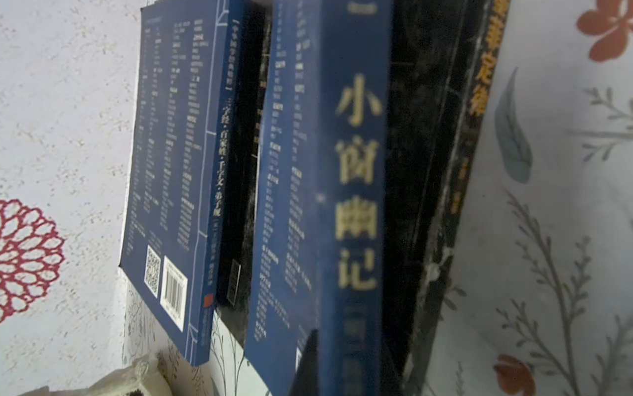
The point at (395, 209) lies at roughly 114 millimeters from the camera.
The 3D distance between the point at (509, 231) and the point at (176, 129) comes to 177 millimeters.
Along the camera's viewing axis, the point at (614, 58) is 76 millimeters out.
